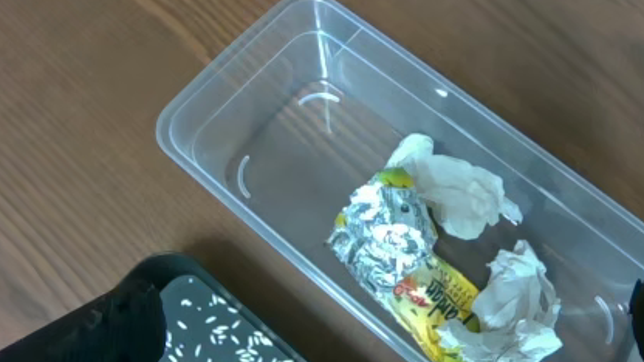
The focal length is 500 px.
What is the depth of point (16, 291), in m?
0.32
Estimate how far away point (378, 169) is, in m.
0.38
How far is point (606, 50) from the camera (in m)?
0.44
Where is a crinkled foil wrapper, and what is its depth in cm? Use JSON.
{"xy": [383, 240], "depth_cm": 31.5}
